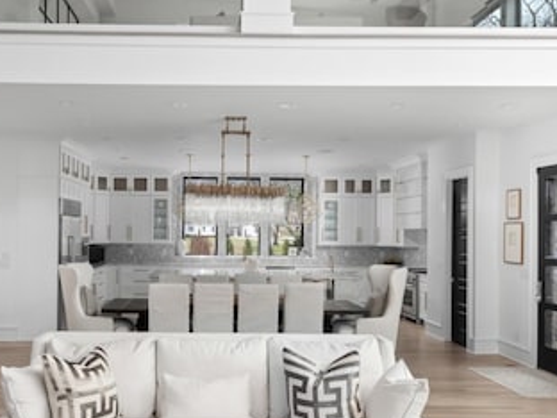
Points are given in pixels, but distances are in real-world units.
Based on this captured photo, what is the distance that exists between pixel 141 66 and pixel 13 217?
379cm

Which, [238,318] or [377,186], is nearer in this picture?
[238,318]

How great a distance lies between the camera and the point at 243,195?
767 cm

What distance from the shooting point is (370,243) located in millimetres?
12242

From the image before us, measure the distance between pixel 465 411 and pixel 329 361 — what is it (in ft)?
7.70

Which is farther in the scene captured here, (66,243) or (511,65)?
(66,243)

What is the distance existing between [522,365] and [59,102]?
5.33m

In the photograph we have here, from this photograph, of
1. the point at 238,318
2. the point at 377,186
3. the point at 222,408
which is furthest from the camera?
the point at 377,186

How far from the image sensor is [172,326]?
6049 mm

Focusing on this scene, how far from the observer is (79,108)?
6142 millimetres

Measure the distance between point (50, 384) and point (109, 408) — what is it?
0.31 m

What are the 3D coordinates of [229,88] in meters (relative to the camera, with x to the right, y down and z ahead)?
(-0.41, -0.98, 5.38)

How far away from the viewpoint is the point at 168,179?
465 inches

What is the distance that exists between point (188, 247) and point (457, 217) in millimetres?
5197

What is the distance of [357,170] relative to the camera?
480 inches

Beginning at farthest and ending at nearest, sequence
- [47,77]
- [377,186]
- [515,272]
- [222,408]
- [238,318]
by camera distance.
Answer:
[377,186]
[515,272]
[238,318]
[47,77]
[222,408]

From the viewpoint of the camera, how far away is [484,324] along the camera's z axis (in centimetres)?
782

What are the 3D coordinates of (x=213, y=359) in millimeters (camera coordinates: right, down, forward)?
(-340, 778, 3382)

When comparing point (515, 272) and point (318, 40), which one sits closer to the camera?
point (318, 40)

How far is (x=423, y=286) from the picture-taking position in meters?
10.1

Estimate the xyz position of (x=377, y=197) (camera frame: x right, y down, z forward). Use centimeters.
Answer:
(173, -20, 1207)

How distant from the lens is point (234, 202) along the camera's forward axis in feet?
25.1

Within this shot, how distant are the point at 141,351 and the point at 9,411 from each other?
2.46 feet
